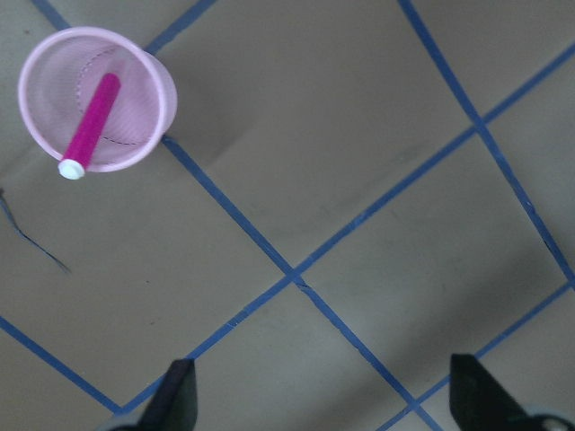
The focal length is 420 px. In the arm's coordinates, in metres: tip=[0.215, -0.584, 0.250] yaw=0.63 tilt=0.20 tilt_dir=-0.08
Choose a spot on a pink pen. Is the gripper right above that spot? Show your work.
Pink pen: pixel (73, 166)
Where the gripper would land: (261, 213)
Error right in the picture ≈ -0.125 m
Error up in the picture ≈ 0.066 m
Picture right, in the arm's axes = (cos(yaw), sin(yaw)) = (cos(0.63), sin(0.63)) = (0.808, 0.589)
Picture up, in the arm's axes = (-sin(yaw), cos(yaw)) = (-0.589, 0.808)
Move = error right × picture right + error up × picture up = -0.125 × (0.808, 0.589) + 0.066 × (-0.589, 0.808) = (-0.140, -0.020) m
Goal = tip + move = (0.215, -0.584) + (-0.140, -0.020) = (0.075, -0.604) m
Length of the move = √((-0.140)² + (-0.020)²) = 0.141 m
Lined up (within 0.02 m)? 0.141 ≥ 0.02, so no
